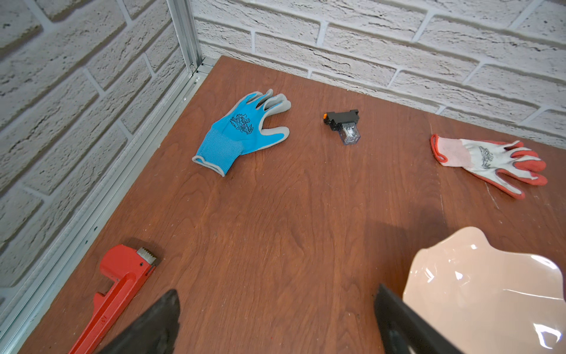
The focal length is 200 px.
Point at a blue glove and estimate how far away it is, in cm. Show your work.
Pixel: (236, 137)
Opposite edges: (193, 161), (290, 102)
Size in the image = √((290 - 193)² + (161 - 102)²) = 114 px
Actual size ≈ 22.0 cm
Depth = focal length · actual size / size in the image = 200 · 22.0 / 114 = 38.6 cm
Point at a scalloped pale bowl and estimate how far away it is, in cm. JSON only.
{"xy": [488, 295], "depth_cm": 28.1}
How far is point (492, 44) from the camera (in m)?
0.372
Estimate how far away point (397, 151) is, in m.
0.412
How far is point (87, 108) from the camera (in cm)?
30.4
